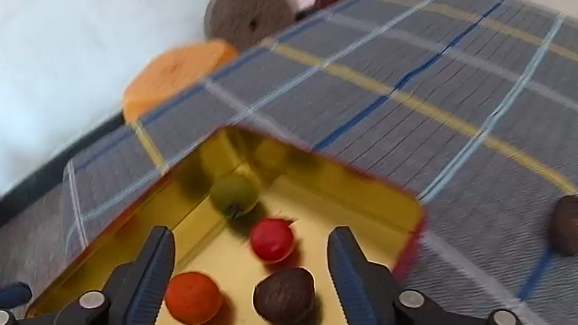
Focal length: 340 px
Planning a pinch grasp: is the green fruit near 232,194 narrower than the 2.3 inches finger gap? True or false?
Answer:
True.
Give me the depth of the green fruit near 232,194. In inches, please.
Answer:
9.6 inches.
